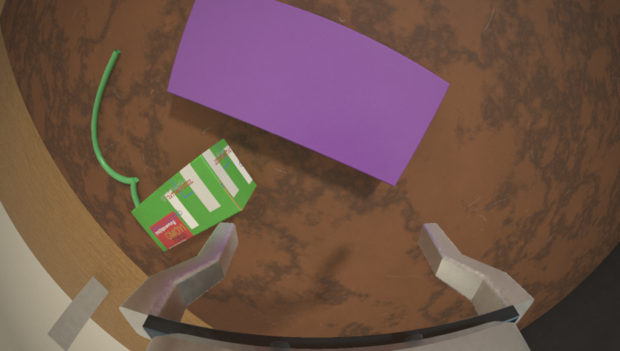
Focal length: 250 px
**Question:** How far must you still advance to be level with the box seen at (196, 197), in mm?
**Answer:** Looks like 28 millimeters.

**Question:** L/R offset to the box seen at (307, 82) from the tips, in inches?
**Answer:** Roughly 0.5 inches to the left.

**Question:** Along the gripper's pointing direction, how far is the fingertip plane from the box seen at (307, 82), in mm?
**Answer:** 38 millimeters in the pointing direction.

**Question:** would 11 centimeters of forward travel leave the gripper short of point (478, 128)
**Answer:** No.

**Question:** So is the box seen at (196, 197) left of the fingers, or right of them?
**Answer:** Left, no doubt.

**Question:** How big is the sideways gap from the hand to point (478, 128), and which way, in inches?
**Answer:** Probably 4.3 inches to the right.

